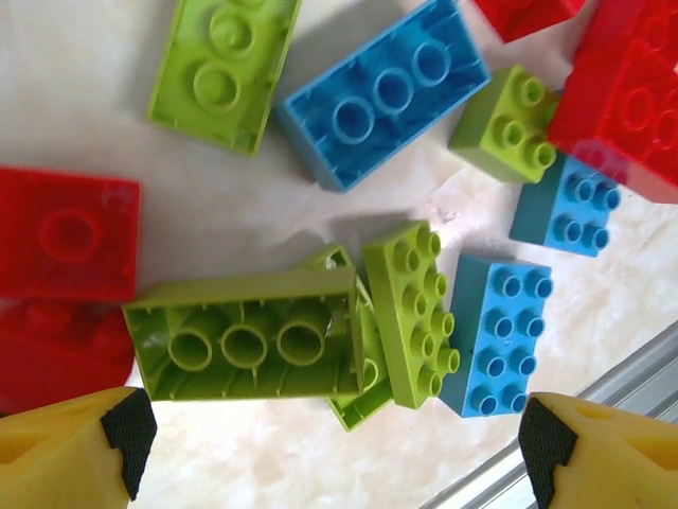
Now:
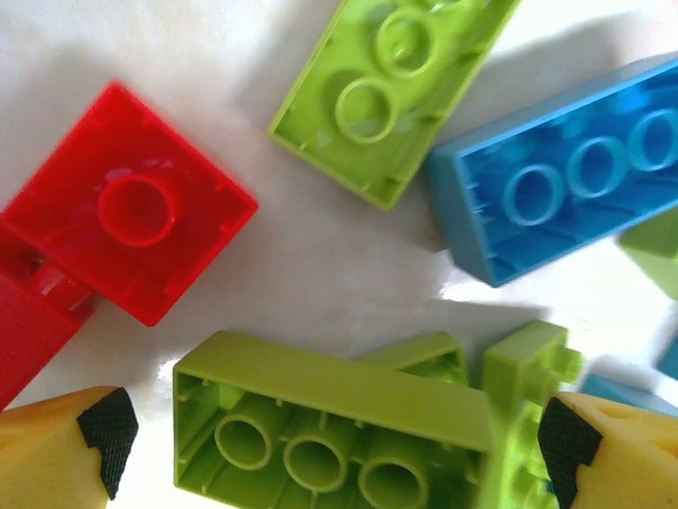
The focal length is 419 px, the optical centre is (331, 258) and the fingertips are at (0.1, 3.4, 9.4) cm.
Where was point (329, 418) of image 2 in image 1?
[245, 309]
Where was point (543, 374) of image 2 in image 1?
[406, 251]
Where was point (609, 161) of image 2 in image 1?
[404, 85]
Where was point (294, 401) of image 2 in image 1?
[215, 301]
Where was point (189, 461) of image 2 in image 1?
[156, 380]
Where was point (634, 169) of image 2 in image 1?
[421, 86]
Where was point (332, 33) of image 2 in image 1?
[173, 37]
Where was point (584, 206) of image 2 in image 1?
[404, 122]
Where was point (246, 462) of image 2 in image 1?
[197, 365]
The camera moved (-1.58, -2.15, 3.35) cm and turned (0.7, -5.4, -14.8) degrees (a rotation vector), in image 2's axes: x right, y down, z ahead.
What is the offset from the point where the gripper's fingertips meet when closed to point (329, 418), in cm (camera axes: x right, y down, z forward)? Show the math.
Match in image 1: (245, 309)
Lens distortion: small
Corrected for the turn = (245, 309) rotated by (-0.7, 5.4, 14.8) degrees = (274, 295)
Disparity in y = 295 − 418 = -123 px
Pixels from centre = 295 − 258 = 37 px
Depth = (focal length × move down − pixels from centre × move ahead) ÷ disparity = (419 × (-2.15) − 37 × 3.35) ÷ (-123) = (-900.85 − 123.95) ÷ (-123) = -1024.8 ÷ (-123) = 8.3 cm
Right of the camera = (x − centre x) × depth ÷ focal length = (329 − 331) × 8.3 ÷ 419 = 0.0 cm
Down from the camera = (y − centre y) × depth ÷ focal length = (418 − 258) × 8.3 ÷ 419 = 3.2 cm
Offset = (right, down, depth) − fingertips = (0.0, 3.2, 8.3) − (0.1, 3.4, 9.4) = (-0.1, -0.2, -1.1) cm
If I closed now, would that point be between the fingertips? yes
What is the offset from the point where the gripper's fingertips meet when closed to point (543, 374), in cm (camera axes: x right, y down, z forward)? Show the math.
Match in image 1: (406, 251)
Lens distortion: small
Corrected for the turn = (406, 251) rotated by (-0.7, 5.4, 14.8) degrees = (446, 281)
Disparity in x = 446 − 543 = -97 px
Pixels from centre = 446 − 331 = 115 px
Depth = (focal length × move right − pixels from centre × move ahead) ÷ disparity = (419 × (-1.58) − 115 × 3.35) ÷ (-97) = (-662.02 − 385.25) ÷ (-97) = -1047.27 ÷ (-97) = 10.8 cm
Right of the camera = (x − centre x) × depth ÷ focal length = (543 − 331) × 10.8 ÷ 419 = 5.5 cm
Down from the camera = (y − centre y) × depth ÷ focal length = (374 − 258) × 10.8 ÷ 419 = 3.0 cm
Offset = (right, down, depth) − fingertips = (5.5, 3.0, 10.8) − (0.1, 3.4, 9.4) = (5.4, -0.4, 1.4) cm
If I closed now, would that point be between the fingertips? no
